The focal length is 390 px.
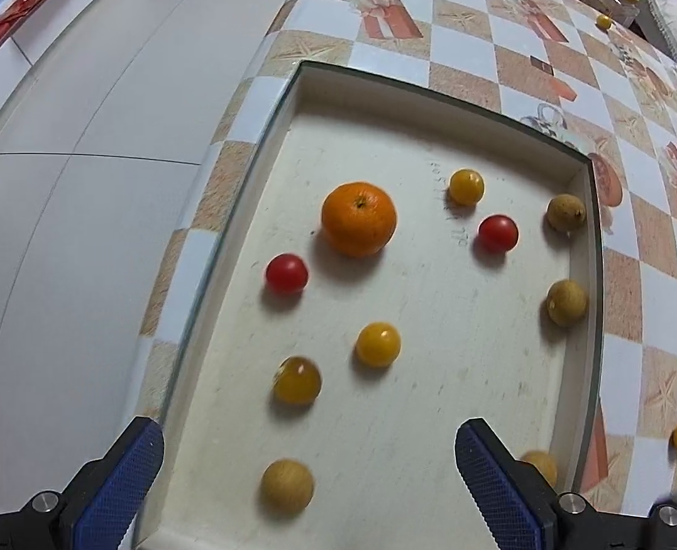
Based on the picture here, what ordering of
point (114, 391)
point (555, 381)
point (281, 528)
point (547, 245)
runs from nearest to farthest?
point (281, 528)
point (555, 381)
point (547, 245)
point (114, 391)

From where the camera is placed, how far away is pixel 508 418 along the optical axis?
0.621 ft

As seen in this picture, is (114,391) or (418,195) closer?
(418,195)

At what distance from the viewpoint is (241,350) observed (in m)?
0.189

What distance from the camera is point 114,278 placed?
778 mm

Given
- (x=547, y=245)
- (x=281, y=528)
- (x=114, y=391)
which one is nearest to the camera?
(x=281, y=528)

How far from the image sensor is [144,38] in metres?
1.057

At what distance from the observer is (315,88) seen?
23.8cm

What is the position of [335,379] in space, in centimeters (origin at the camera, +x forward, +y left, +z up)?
(18.8, 0.1, -5.2)

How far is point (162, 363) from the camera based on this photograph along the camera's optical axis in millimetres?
185

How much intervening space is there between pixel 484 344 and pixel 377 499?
0.101m

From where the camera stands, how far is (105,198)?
2.764 ft

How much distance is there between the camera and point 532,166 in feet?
0.812

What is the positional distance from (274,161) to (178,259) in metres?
0.083

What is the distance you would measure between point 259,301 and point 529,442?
0.171 meters

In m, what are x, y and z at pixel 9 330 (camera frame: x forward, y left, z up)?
(0.709, 0.823, -0.117)

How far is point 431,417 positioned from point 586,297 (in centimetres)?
11.8

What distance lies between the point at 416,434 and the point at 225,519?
107 mm

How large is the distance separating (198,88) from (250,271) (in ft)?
3.291

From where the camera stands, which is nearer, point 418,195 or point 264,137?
point 264,137

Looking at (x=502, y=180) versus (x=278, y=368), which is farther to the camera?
(x=502, y=180)

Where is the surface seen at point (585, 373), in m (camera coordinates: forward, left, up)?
(0.181, -0.140, -0.051)

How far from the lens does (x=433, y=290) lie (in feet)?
0.683
